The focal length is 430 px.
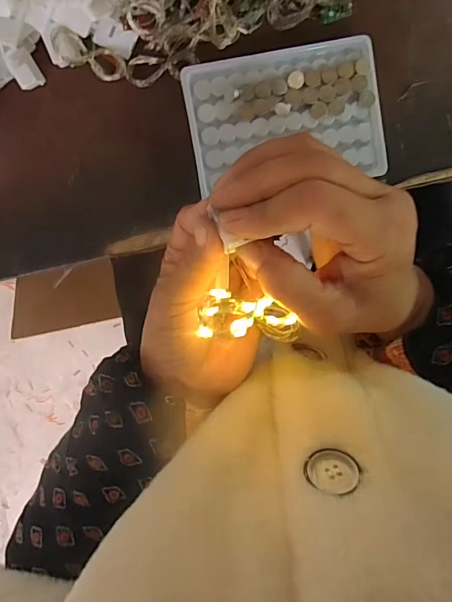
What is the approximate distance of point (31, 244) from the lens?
316mm

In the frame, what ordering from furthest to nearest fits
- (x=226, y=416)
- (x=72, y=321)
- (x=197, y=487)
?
(x=72, y=321)
(x=226, y=416)
(x=197, y=487)

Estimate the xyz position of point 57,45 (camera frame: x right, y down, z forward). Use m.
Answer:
(-0.114, -0.173, 0.271)

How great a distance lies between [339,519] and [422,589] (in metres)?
0.034

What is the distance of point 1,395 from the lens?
1117 millimetres

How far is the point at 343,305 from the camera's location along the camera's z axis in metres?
0.212

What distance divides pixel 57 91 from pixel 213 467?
27.0 cm

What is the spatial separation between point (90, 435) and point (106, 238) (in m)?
0.135

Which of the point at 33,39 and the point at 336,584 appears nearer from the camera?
the point at 336,584

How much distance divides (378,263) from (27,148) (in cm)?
25.6

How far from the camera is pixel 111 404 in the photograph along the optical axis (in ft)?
0.837

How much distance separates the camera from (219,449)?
231mm

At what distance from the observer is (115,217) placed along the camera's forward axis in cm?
31.1

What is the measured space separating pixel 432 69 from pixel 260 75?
125 millimetres

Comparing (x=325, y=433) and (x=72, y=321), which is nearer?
(x=325, y=433)

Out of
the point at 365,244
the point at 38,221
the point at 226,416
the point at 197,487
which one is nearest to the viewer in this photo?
the point at 365,244

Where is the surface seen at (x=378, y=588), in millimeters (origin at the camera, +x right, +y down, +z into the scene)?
(52, 97, 159)

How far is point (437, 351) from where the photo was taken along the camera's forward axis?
0.788 ft

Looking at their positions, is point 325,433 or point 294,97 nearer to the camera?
point 325,433

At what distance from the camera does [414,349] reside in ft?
0.802

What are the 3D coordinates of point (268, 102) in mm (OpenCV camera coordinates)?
(29, -136, 280)

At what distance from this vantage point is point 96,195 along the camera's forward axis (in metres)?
0.308
